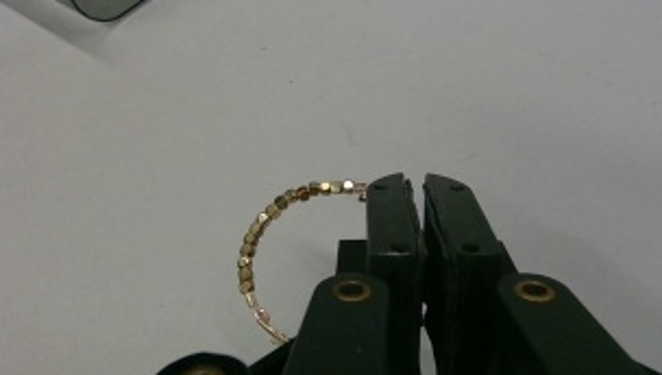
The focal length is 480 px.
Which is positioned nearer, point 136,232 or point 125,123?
point 136,232

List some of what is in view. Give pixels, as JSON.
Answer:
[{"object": "beaded bracelet", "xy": [268, 238]}]

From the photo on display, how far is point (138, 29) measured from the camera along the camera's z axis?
9.03 inches

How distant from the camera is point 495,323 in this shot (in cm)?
7.0

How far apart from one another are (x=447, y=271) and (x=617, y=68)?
0.496 ft

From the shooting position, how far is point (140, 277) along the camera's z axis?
0.155 m

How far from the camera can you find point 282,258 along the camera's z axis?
152 mm

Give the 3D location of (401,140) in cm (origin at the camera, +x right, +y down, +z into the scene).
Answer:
(2.6, -1.7, 17.2)

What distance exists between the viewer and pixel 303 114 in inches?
7.30

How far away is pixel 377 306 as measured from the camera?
67 millimetres

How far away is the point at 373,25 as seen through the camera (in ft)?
0.691

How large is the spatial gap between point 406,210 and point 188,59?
0.156 meters

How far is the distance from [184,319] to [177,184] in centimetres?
5.1

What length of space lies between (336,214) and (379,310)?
0.093 m

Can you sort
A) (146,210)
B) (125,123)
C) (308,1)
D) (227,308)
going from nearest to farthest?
(227,308) < (146,210) < (125,123) < (308,1)

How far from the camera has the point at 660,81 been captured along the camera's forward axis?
17.1 centimetres

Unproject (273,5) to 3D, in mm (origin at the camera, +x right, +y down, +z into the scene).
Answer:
(-27, -87, 228)

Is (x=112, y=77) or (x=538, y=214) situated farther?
(x=112, y=77)
